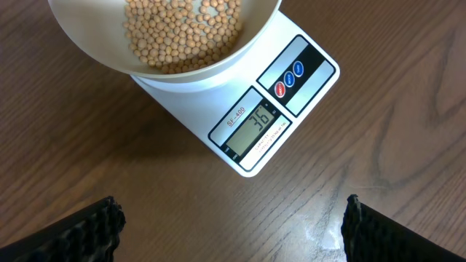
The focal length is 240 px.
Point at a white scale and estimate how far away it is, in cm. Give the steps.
Location: (243, 115)
Endpoints: (190, 129), (288, 19)
Size in the image = sqrt((288 - 190)^2 + (129 - 19)^2) = 147 px
Real size: about 15.3 cm
Depth = focal length * real size / size in the image = 240 * 15.3 / 147 = 25.0 cm
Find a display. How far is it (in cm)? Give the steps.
Location: (259, 120)
Endpoints: (233, 150), (268, 111)
Size in the image = sqrt((268 - 233)^2 + (150 - 111)^2) = 52 px
Real size: about 5.3 cm
Depth = focal length * real size / size in the image = 240 * 5.3 / 52 = 24.5 cm
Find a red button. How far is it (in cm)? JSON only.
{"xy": [279, 86], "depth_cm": 24.2}
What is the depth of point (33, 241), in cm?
6.1
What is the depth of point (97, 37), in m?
0.18
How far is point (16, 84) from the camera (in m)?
0.26
